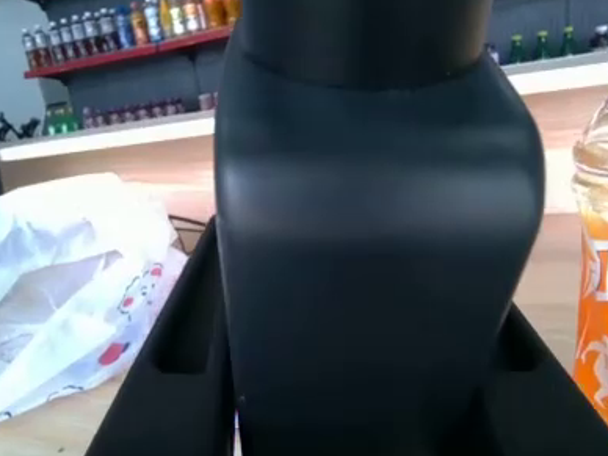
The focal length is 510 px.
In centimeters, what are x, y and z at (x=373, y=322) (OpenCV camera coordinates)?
(0.9, 1.2, 6.4)

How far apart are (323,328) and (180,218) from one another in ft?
2.529

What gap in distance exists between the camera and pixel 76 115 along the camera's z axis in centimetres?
249.7

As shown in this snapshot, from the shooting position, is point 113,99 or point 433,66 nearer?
point 433,66

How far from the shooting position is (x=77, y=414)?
0.405 meters

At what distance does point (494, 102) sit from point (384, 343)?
0.032m

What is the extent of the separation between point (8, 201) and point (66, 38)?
77.56 inches

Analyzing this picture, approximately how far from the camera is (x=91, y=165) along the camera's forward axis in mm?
830

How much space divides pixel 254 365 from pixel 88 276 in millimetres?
647

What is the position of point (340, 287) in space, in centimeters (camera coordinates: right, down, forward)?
(0.4, 0.7, 6.0)

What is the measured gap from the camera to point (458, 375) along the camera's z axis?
7.2 cm

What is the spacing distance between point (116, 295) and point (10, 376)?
4.14 inches

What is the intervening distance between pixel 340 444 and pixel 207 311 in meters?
0.032

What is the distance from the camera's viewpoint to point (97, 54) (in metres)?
2.267

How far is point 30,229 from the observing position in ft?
2.098

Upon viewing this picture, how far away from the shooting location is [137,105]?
229.0 centimetres

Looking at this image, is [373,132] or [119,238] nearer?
[373,132]

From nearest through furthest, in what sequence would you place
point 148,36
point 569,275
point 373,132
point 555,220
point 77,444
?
point 373,132 → point 77,444 → point 569,275 → point 555,220 → point 148,36

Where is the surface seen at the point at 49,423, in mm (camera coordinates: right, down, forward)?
(-198, 153, 397)

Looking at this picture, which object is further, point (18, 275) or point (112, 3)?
point (112, 3)

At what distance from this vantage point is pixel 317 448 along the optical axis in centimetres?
8.3

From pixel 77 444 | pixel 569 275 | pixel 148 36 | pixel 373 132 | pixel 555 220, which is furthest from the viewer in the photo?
pixel 148 36

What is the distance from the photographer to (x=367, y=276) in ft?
0.193
